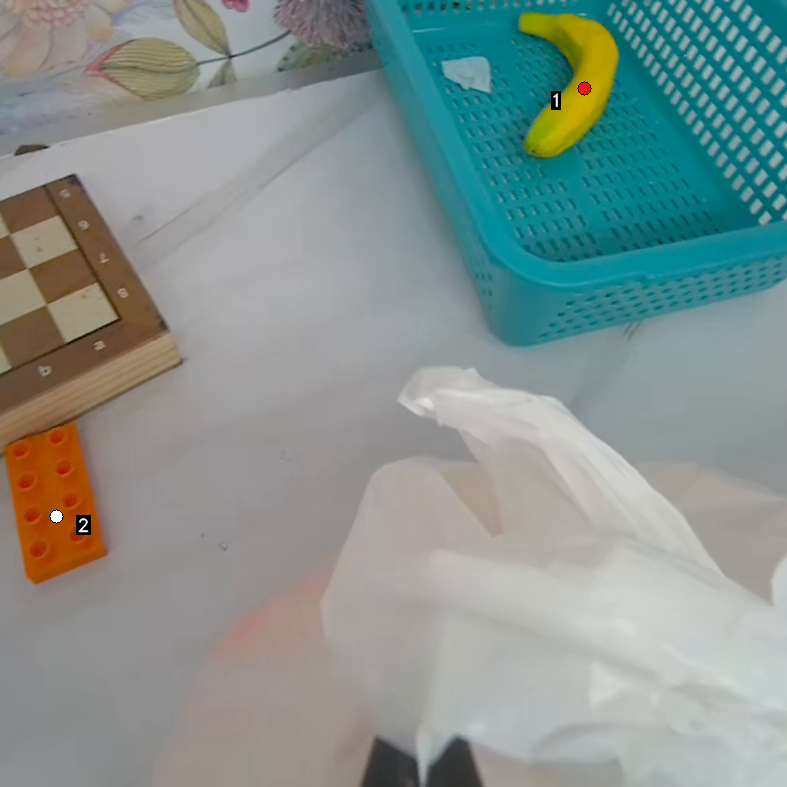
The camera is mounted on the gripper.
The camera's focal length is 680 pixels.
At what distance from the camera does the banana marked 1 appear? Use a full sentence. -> The range from the camera to the banana marked 1 is 46.7cm.
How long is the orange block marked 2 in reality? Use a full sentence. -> Measured along its longest side, the orange block marked 2 is about 6.5cm.
